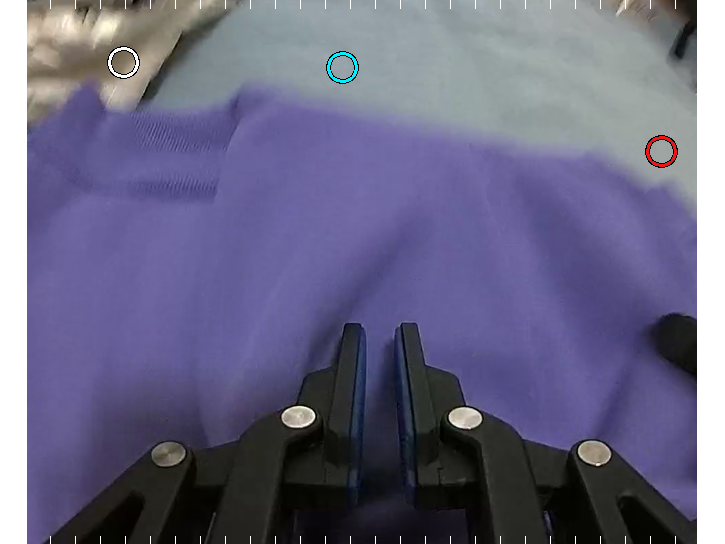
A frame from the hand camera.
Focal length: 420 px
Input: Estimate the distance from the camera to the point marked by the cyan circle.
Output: 246 mm.
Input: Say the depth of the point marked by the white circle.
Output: 201 mm.
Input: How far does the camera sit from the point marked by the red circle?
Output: 303 mm.
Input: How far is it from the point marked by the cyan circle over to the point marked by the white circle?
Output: 141 mm.
